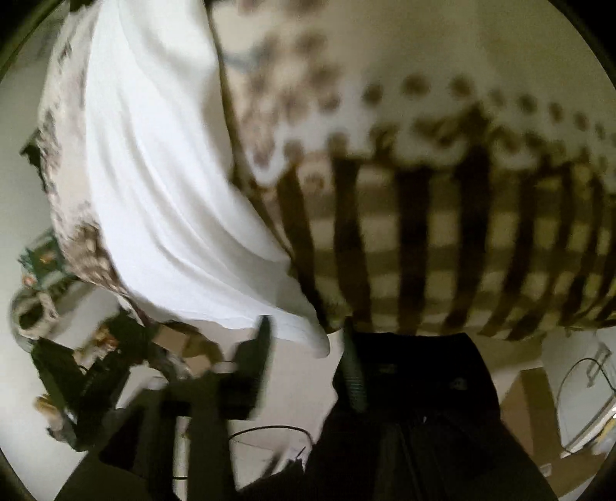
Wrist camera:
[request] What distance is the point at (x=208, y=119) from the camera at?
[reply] approximately 0.122 metres
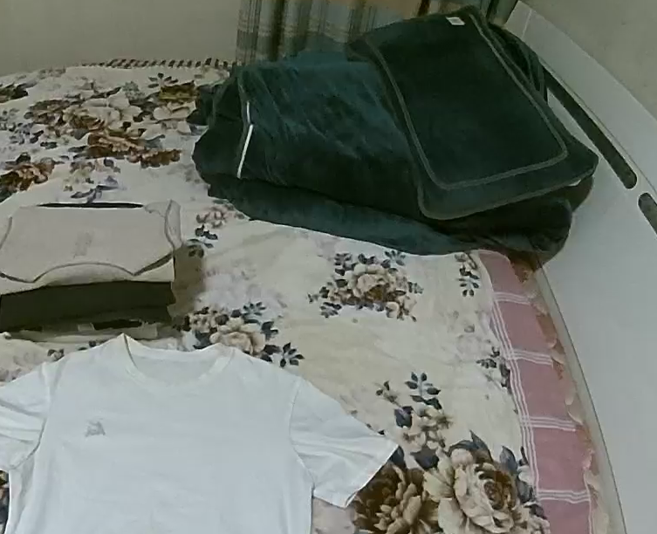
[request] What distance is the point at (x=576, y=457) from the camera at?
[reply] approximately 0.733 metres
